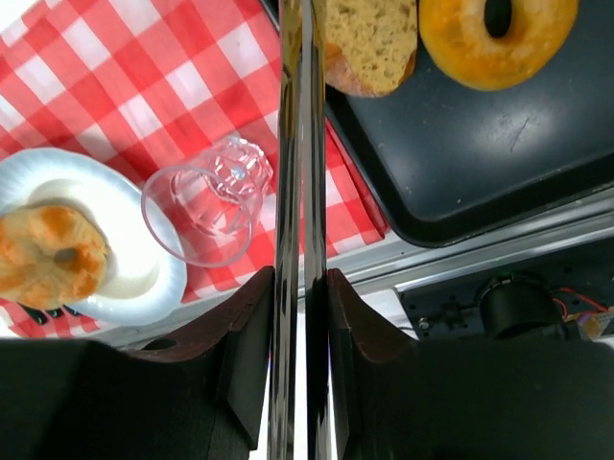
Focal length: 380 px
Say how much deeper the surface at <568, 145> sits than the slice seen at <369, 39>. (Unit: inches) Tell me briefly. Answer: Roughly 1.5in farther from the camera.
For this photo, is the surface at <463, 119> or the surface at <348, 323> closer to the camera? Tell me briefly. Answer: Should be the surface at <348, 323>.
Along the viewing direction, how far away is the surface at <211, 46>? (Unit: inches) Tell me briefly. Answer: About 11.0in.
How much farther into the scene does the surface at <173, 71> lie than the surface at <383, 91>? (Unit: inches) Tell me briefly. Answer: Roughly 1.6in.
